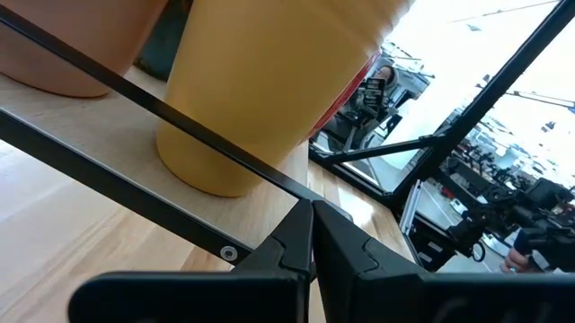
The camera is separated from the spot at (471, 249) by 820 mm.
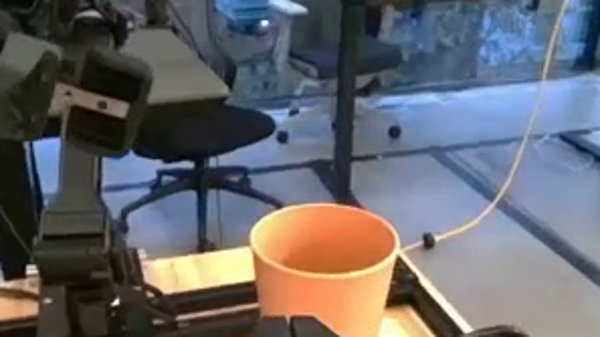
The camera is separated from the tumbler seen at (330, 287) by 349 mm.
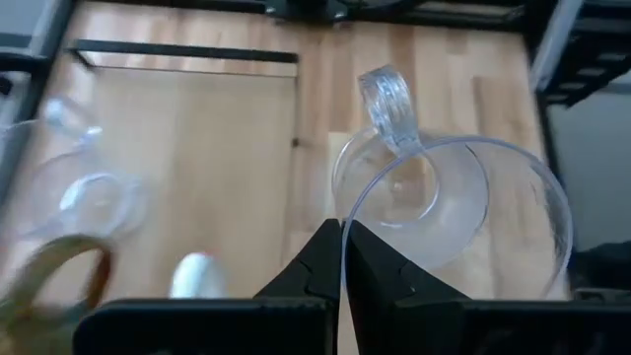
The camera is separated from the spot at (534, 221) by 422 mm.
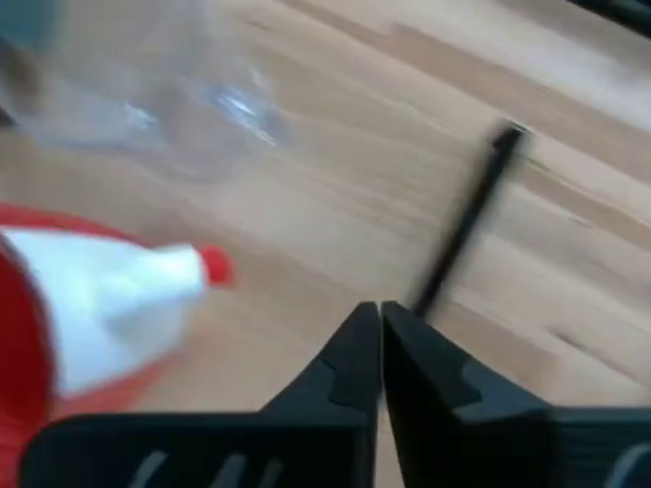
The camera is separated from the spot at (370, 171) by 210 mm.
